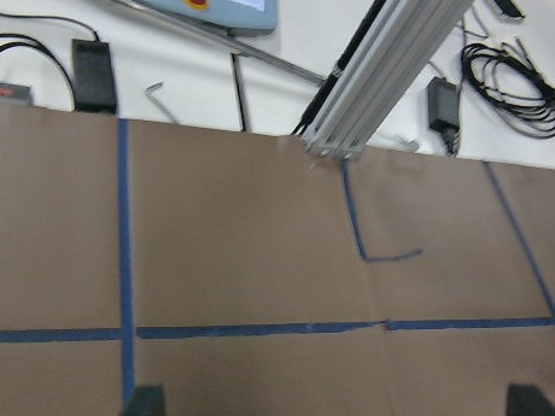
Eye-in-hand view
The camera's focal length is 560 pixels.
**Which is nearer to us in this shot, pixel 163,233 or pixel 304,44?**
Comparing pixel 163,233 and pixel 304,44, the smaller distance from the camera belongs to pixel 163,233.

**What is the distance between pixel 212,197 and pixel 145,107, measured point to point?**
Between pixel 212,197 and pixel 145,107, the distance is 4.8 inches.

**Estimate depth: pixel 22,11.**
In camera coordinates, pixel 22,11 has a depth of 24.3 inches.

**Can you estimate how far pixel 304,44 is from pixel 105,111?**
Measured in 3D, the distance from pixel 105,111 to pixel 304,44 is 13.1 inches.

